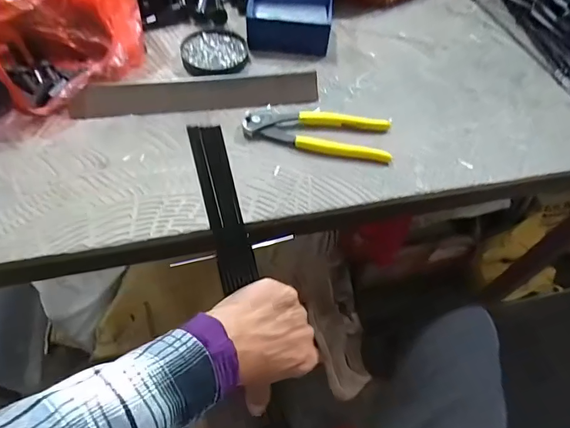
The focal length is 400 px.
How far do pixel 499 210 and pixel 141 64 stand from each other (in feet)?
3.055

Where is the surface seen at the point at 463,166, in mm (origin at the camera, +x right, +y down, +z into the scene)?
(200, -54, 447)

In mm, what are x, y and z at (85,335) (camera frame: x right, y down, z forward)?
(-513, 313, 1025)

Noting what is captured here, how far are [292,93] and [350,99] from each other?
74 mm

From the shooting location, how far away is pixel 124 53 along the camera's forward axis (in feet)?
1.613

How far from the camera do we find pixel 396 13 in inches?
25.02

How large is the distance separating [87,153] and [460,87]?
460mm

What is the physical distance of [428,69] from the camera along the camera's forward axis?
54.1 cm

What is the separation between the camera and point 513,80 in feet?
1.801

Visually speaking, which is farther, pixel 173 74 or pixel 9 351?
pixel 9 351

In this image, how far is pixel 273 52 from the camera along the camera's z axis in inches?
21.30

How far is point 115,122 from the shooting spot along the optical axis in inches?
17.93

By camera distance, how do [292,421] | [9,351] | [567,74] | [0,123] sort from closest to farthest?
[0,123] < [567,74] < [292,421] < [9,351]

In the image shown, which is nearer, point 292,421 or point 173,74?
point 173,74

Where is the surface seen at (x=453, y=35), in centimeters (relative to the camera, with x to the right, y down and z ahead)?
(25.4, -26.8, 60.0)

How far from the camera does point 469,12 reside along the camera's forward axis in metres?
0.635

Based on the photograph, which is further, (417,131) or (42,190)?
(417,131)

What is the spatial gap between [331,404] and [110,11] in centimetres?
83.6

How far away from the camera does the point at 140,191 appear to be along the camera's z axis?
400 millimetres

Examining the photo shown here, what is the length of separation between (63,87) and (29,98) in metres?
0.037

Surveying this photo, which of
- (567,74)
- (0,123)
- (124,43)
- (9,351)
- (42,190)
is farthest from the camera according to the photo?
(9,351)

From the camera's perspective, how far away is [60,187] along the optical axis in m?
0.397

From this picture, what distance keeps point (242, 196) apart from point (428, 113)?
0.259m
